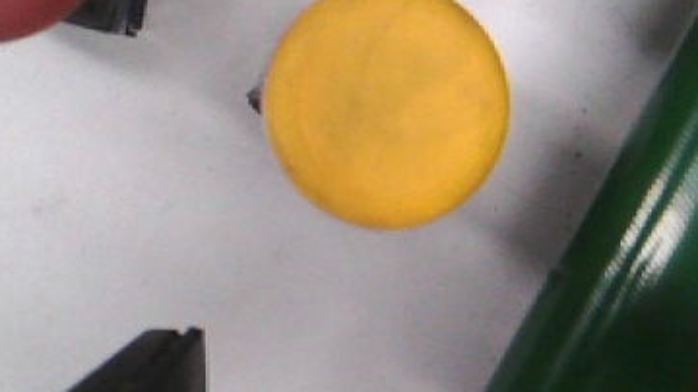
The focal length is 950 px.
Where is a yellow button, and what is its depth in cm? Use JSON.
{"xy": [384, 90], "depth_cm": 14.6}
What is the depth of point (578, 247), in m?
0.167
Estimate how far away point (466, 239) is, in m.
0.227
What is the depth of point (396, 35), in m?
0.146
